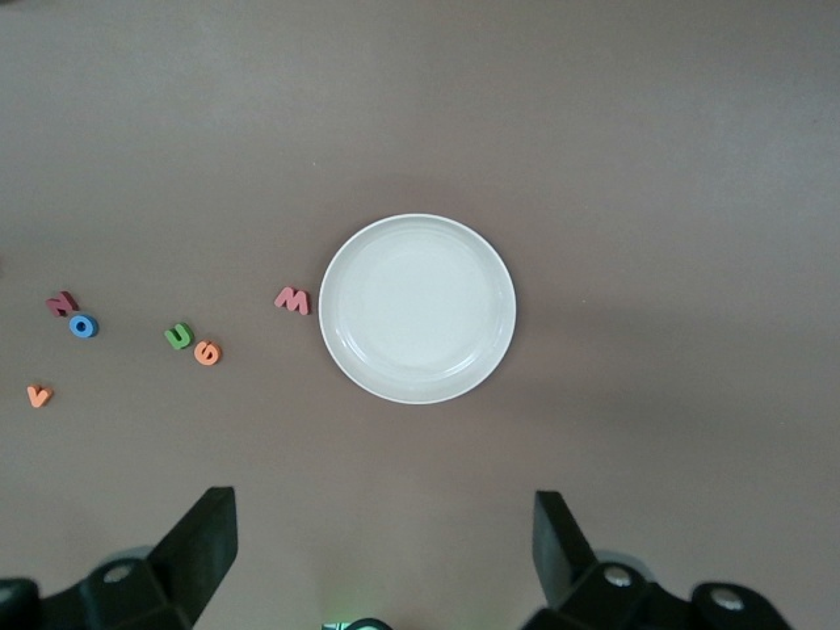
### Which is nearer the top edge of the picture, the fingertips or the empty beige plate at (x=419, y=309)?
the empty beige plate at (x=419, y=309)

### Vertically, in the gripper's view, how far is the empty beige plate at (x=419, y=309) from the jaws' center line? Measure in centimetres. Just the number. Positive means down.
-2.5

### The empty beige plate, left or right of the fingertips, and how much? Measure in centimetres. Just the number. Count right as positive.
1.0

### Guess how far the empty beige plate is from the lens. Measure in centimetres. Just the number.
53.0

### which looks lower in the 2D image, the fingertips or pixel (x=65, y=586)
pixel (x=65, y=586)

